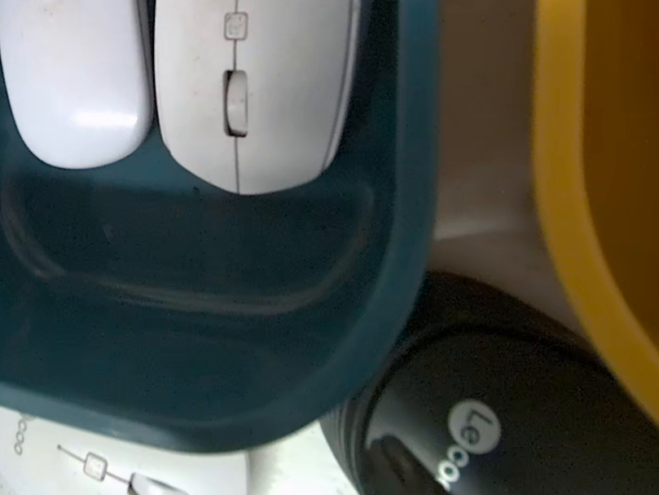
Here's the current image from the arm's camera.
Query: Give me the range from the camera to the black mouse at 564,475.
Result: Roughly 5.3 inches from the viewpoint.
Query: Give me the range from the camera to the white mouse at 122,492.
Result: Roughly 6.3 inches from the viewpoint.
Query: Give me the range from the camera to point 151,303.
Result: Roughly 6.8 inches from the viewpoint.
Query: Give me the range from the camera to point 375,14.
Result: Roughly 5.8 inches from the viewpoint.
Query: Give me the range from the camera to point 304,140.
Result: Roughly 5.8 inches from the viewpoint.
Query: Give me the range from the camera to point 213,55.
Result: Roughly 5.6 inches from the viewpoint.
